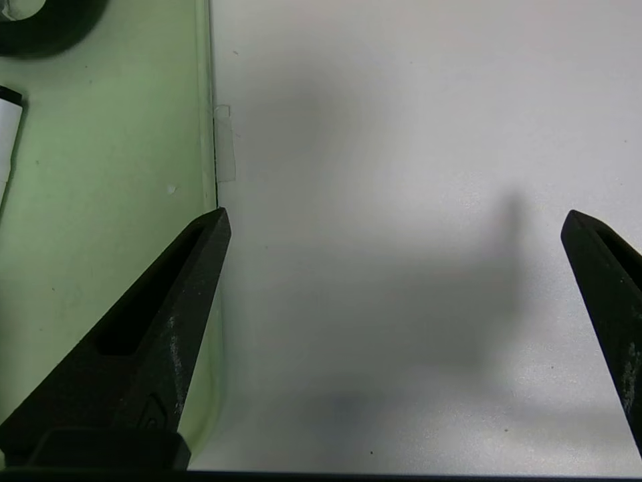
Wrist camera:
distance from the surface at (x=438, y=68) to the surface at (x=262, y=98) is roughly 0.07 m
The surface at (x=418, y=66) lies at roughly 0.17 m from the camera.
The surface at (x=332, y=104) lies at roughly 0.17 m from the camera.
